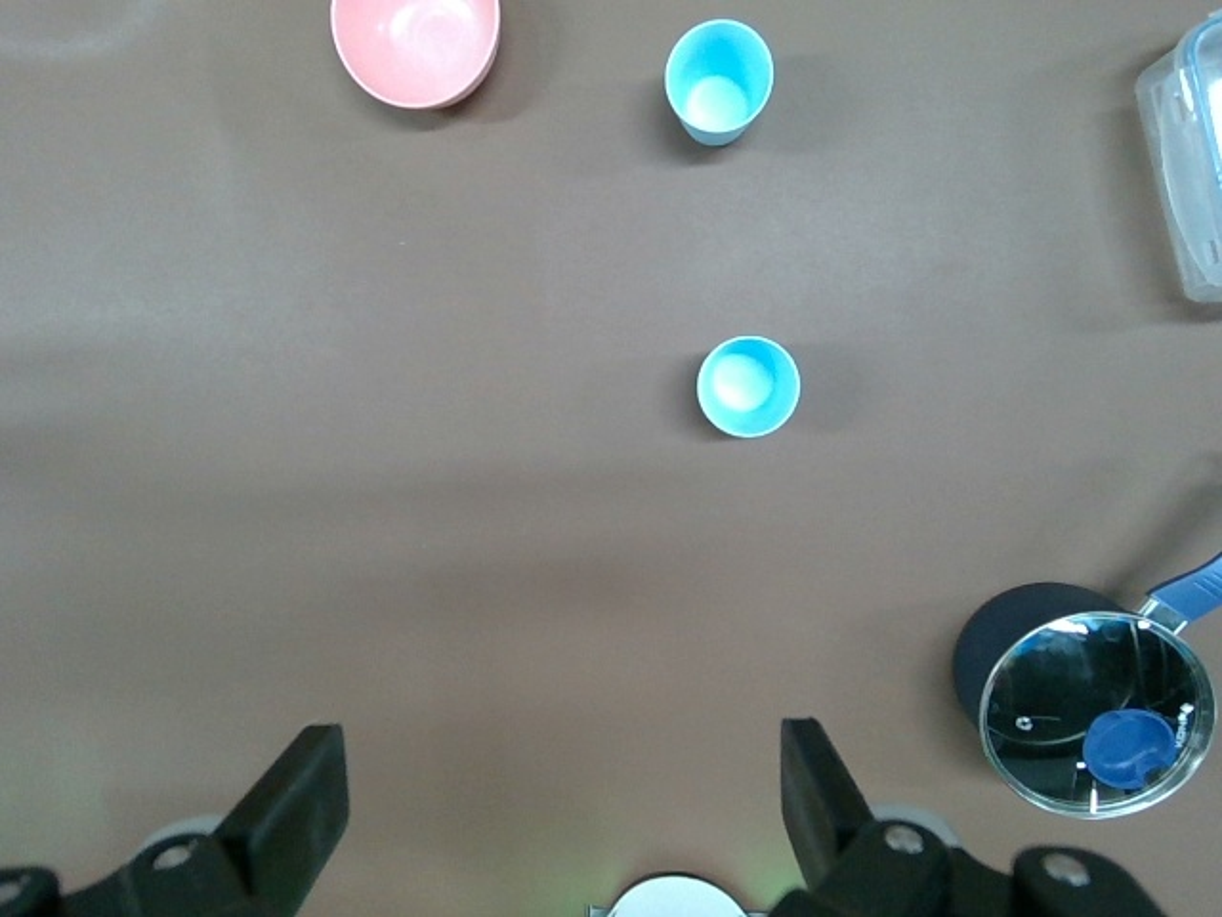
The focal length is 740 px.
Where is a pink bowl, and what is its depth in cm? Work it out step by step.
Position in the image: (413, 52)
Edge pixels: (340, 54), (493, 54)
Apparent size = 493 - 340 = 153 px
Physical size ≈ 12.4 cm
Depth = focal length · physical size / apparent size = 740 · 12.4 / 153 = 60.0 cm
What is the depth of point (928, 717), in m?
0.673
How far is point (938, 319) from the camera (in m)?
0.615
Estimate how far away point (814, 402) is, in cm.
63.8
